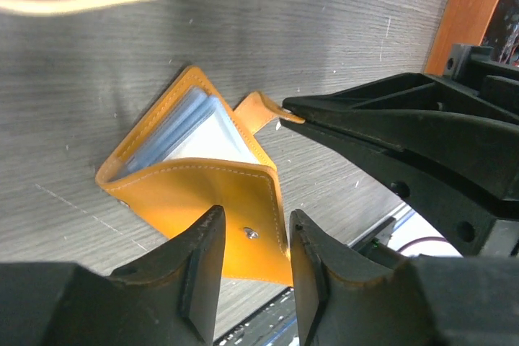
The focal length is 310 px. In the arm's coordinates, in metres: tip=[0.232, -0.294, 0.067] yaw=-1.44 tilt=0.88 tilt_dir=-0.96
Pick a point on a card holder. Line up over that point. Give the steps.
Card holder: at (170, 190)
Spot straight below the gripper: (255, 212)
Error right in the image ≈ -0.027 m
Error up in the image ≈ 0.014 m
Image right, in the arm's axes = (cos(yaw), sin(yaw)) = (cos(-1.44), sin(-1.44)) = (0.130, -0.991)
Image up, in the arm's axes = (-sin(yaw), cos(yaw)) = (0.991, 0.130)
Move = error right × image right + error up × image up = -0.027 × (0.130, -0.991) + 0.014 × (0.991, 0.130) = (0.010, 0.029) m
New position = tip + move = (0.232, -0.294) + (0.010, 0.029) = (0.242, -0.265) m
Distance to move = √(0.010² + 0.029²) = 0.031 m
Lined up before moving (within 0.02 m)? 0.031 ≥ 0.02, so no
